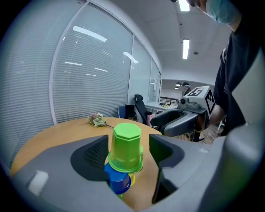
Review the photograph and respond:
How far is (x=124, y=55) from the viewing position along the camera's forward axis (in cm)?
90.7

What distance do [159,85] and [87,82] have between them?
151.83 inches

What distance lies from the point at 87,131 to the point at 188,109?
577 mm

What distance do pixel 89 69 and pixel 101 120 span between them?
0.580 meters

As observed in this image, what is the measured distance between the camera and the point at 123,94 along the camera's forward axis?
1085 millimetres

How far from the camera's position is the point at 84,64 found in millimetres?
507

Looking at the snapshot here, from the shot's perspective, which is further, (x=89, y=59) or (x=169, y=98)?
(x=169, y=98)

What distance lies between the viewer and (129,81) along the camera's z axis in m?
1.146

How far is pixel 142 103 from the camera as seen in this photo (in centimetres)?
143.1

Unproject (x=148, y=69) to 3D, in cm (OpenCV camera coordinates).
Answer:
(54.6, -113.0, 178.9)

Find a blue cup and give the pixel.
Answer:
[119,179]

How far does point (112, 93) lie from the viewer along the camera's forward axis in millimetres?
897

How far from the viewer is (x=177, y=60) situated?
2.823 metres

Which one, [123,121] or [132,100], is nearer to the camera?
[123,121]

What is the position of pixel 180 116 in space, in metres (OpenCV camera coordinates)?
(0.146, 0.033, 0.158)

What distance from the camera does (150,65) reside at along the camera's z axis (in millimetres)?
1858

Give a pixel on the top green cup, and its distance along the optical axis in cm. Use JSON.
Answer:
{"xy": [125, 147], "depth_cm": 6.9}

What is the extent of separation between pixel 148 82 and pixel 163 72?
8.645 feet

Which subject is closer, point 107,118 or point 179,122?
point 179,122
